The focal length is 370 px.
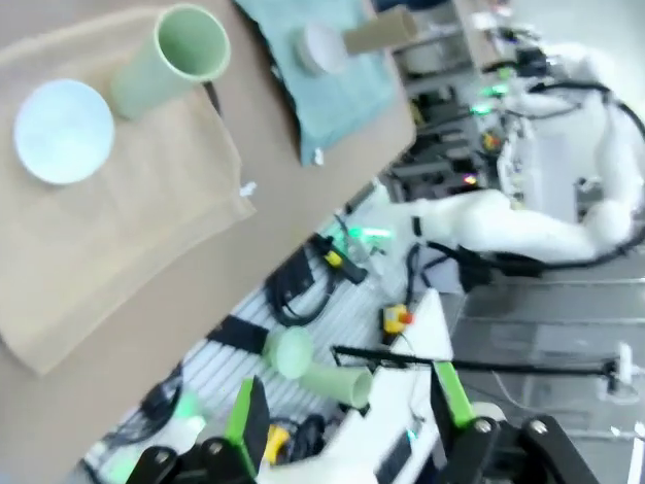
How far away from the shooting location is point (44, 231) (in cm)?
33.6

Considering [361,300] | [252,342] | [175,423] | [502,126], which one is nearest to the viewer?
[175,423]

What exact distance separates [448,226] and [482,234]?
11.0 centimetres

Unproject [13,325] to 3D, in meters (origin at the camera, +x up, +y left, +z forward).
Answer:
(-0.088, 0.330, 0.295)

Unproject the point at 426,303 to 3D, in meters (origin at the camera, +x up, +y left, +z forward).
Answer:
(-0.236, -0.402, 1.401)

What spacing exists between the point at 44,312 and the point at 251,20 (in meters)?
0.60

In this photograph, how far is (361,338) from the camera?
117.3cm

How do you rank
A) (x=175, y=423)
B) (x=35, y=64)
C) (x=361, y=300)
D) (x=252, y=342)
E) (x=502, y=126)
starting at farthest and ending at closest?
1. (x=502, y=126)
2. (x=361, y=300)
3. (x=252, y=342)
4. (x=175, y=423)
5. (x=35, y=64)

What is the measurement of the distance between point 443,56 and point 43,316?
125.46 inches

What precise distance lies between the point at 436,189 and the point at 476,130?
722 mm

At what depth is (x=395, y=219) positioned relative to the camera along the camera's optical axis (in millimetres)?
1080

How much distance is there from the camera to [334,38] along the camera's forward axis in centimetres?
67.7

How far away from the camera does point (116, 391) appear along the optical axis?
41.0 cm

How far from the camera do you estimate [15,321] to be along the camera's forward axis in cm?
29.8

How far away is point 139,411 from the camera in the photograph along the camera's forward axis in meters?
0.54

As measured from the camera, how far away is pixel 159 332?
478mm

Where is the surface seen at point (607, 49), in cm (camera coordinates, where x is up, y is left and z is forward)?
(203.7, -299.4, 271.4)

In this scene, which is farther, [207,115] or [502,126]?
[502,126]

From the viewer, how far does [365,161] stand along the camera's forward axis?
917 millimetres

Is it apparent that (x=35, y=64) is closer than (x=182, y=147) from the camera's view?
Yes

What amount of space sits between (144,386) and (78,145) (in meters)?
0.32

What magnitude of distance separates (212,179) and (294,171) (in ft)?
0.67

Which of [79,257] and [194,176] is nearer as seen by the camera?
[79,257]
